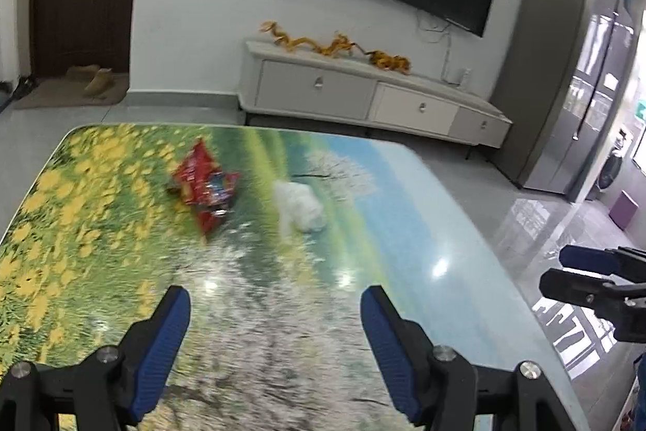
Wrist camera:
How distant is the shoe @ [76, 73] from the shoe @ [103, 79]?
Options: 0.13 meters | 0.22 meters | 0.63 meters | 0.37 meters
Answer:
0.37 meters
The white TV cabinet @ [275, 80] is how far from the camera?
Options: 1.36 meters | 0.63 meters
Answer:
1.36 meters
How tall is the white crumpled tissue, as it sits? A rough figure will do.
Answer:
0.02 meters
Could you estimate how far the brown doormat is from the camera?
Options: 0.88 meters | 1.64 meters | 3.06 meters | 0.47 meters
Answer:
1.64 meters
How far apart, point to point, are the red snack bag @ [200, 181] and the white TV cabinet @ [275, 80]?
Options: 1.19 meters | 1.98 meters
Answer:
1.19 meters
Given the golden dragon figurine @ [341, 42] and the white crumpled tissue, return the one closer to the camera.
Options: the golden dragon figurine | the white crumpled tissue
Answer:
the white crumpled tissue
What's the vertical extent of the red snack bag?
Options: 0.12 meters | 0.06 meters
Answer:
0.06 meters
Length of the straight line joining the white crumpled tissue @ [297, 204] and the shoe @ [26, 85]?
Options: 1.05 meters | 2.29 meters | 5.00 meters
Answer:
2.29 meters
